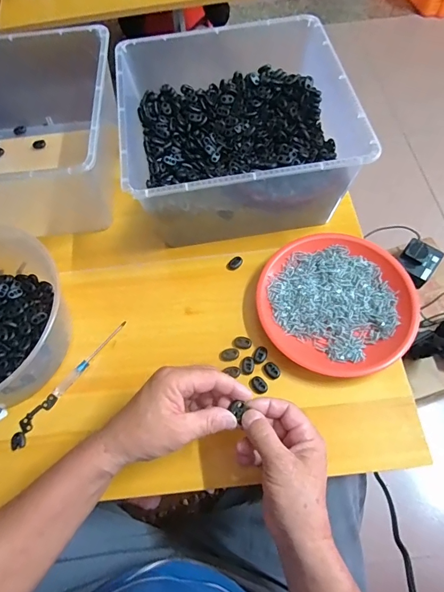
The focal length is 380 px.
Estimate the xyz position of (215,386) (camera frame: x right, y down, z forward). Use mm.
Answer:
(-6, 88, 369)

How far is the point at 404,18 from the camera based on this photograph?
5.731ft

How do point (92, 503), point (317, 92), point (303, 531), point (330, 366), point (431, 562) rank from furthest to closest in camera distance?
point (431, 562) → point (317, 92) → point (330, 366) → point (92, 503) → point (303, 531)

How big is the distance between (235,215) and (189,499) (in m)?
0.442

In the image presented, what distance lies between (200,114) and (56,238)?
0.988 feet

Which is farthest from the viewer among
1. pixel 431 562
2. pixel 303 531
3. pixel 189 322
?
pixel 431 562

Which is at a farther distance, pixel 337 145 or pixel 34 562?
pixel 337 145

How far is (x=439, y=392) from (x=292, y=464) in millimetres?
510

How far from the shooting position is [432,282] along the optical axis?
2.668 feet

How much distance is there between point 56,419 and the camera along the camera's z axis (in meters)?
0.457

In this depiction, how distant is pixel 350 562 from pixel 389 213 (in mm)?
1149

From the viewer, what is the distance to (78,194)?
606 millimetres

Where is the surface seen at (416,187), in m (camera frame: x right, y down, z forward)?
(0.638, -0.358, 1.252)

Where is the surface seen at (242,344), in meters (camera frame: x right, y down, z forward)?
(0.026, 0.062, 0.481)

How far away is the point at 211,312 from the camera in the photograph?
0.510m

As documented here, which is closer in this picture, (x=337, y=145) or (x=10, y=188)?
(x=337, y=145)

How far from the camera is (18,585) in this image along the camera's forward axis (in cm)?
32.2

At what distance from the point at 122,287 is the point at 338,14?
2.007 meters

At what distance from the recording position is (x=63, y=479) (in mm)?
335

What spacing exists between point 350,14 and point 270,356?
2.035m

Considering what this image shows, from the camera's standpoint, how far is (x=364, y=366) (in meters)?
0.449

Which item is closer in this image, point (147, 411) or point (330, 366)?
point (147, 411)

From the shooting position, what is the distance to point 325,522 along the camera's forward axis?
12.99 inches
